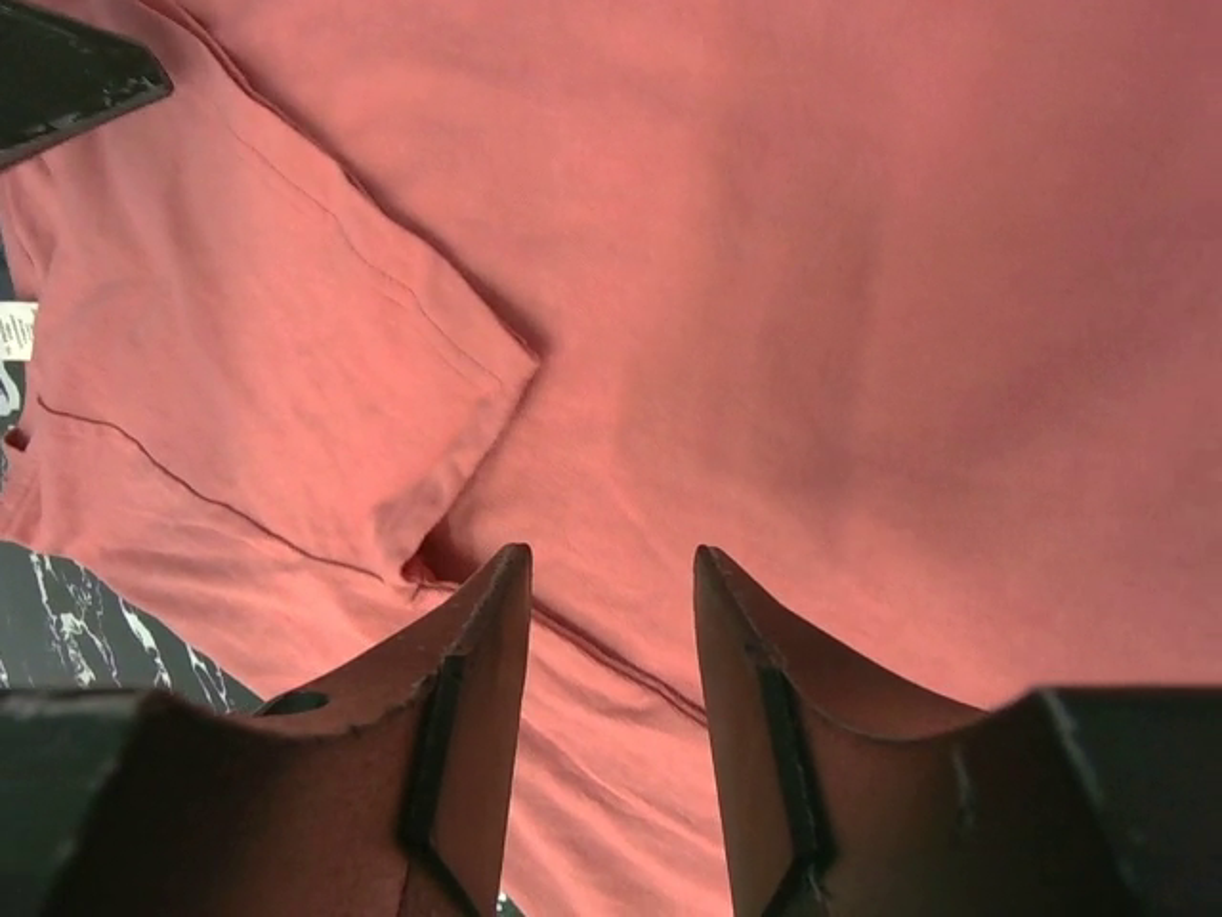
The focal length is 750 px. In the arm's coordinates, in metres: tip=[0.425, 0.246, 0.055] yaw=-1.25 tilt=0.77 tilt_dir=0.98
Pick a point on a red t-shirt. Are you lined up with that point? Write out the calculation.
Red t-shirt: at (829, 291)
Where the gripper would land, going straight down: (700, 503)
Error right in the image ≈ 0.029 m
Error up in the image ≈ 0.052 m
Image right, in the arm's axes = (cos(yaw), sin(yaw)) = (cos(-1.25), sin(-1.25)) = (0.315, -0.949)
Image up, in the arm's axes = (-sin(yaw), cos(yaw)) = (0.949, 0.315)
Move = error right * image right + error up * image up = 0.029 * (0.315, -0.949) + 0.052 * (0.949, 0.315) = (0.058, -0.011) m
Goal = tip + move = (0.425, 0.246) + (0.058, -0.011) = (0.483, 0.235) m
Distance to move = sqrt(0.058^2 + (-0.011)^2) = 0.059 m
Lined up (within 0.02 m)? 0.059 >= 0.02, so no
